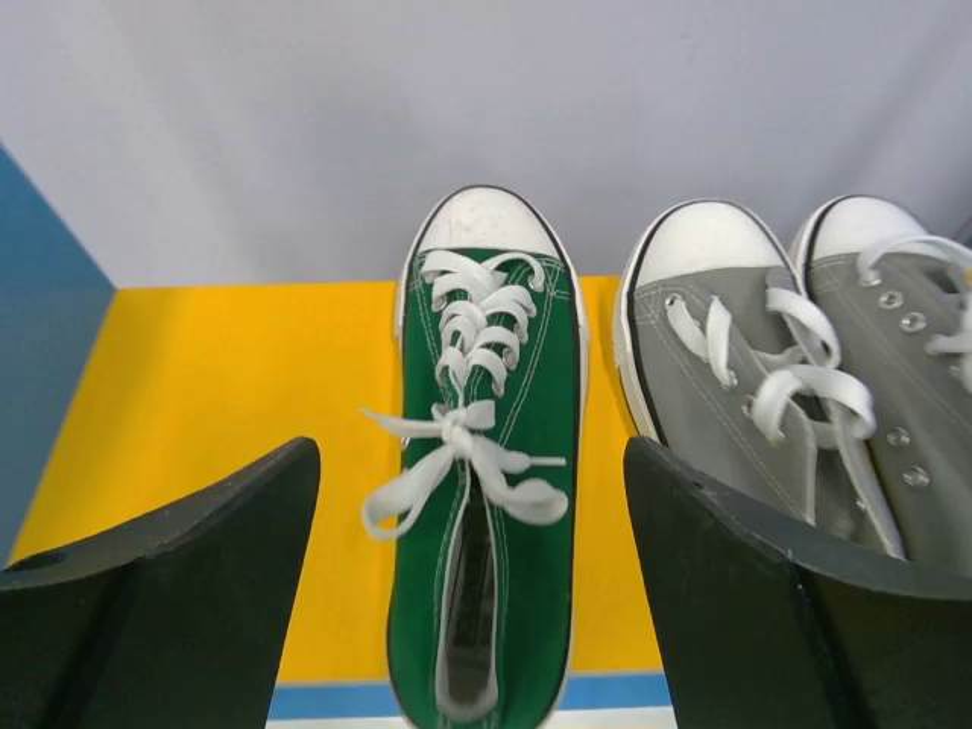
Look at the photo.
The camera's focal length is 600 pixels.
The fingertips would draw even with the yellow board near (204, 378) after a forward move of 108mm.
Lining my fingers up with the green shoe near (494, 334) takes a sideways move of 7mm right.
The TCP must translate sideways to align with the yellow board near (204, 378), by 137mm left.
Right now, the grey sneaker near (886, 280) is 224mm from the gripper tips.
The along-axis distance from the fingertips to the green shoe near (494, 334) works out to 76mm.
